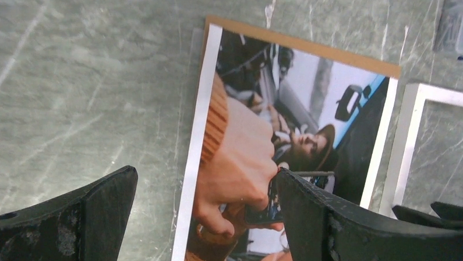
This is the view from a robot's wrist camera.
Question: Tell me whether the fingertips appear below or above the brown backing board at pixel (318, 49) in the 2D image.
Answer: below

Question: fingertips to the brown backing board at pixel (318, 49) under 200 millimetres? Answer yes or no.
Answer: no

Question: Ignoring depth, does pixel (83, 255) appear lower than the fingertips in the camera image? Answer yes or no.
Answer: yes

